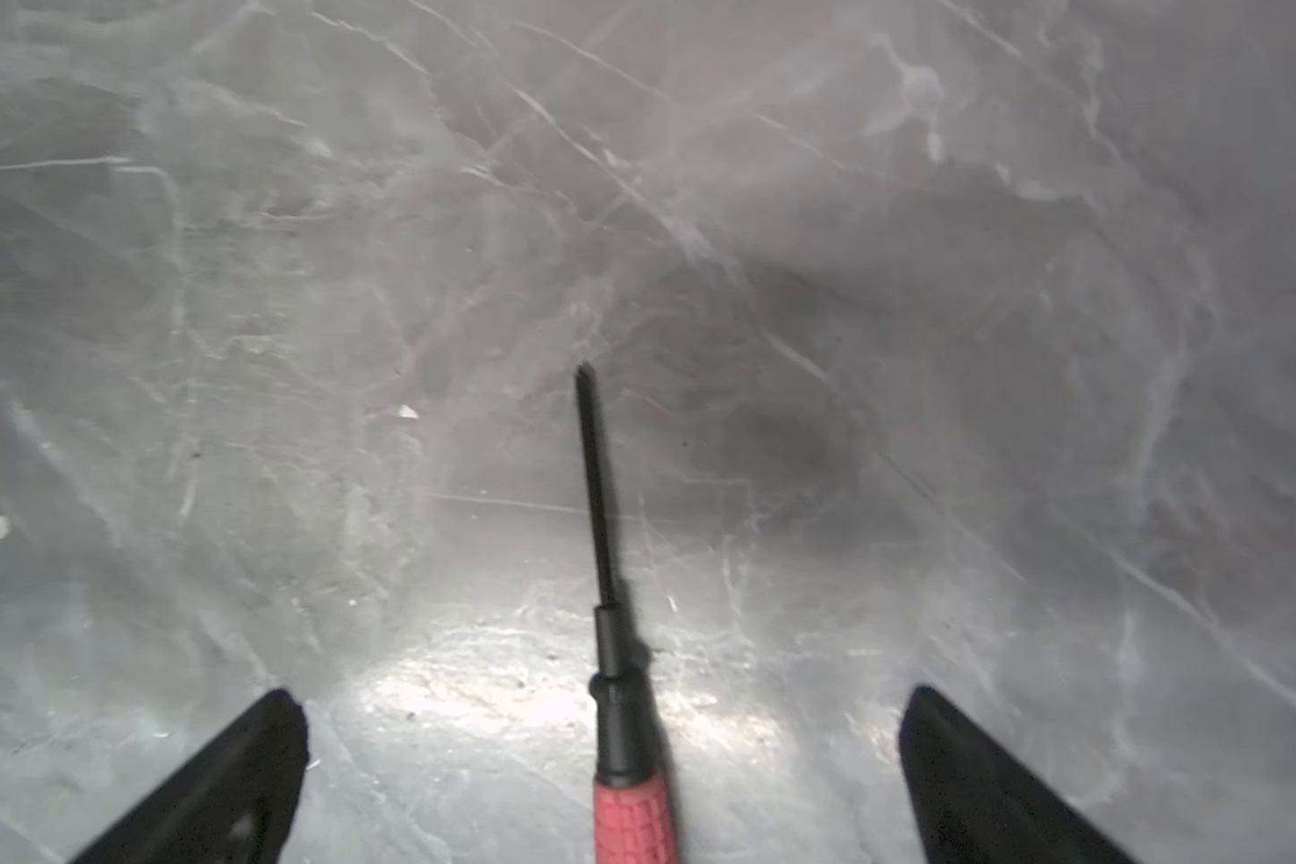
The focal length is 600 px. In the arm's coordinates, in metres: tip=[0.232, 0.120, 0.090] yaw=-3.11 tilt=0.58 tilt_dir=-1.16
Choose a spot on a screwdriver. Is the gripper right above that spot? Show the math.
Screwdriver: at (631, 797)
Going straight down, the gripper lands at: (646, 593)
Offset right in the image ≈ -0.002 m
Offset up in the image ≈ -0.047 m
Image right, in the arm's axes = (cos(yaw), sin(yaw)) = (cos(-3.11), sin(-3.11)) = (-1.000, -0.032)
Image up, in the arm's axes = (-sin(yaw), cos(yaw)) = (0.032, -1.000)
Move = offset right * image right + offset up * image up = -0.002 * (-1.000, -0.032) + (-0.047) * (0.032, -1.000) = (0.000, 0.047) m
Goal = tip + move = (0.232, 0.120) + (0.000, 0.047) = (0.232, 0.167) m
Distance to move = sqrt(0.000^2 + 0.047^2) = 0.047 m
Lined up (within 0.02 m)? 0.047 >= 0.02, so no
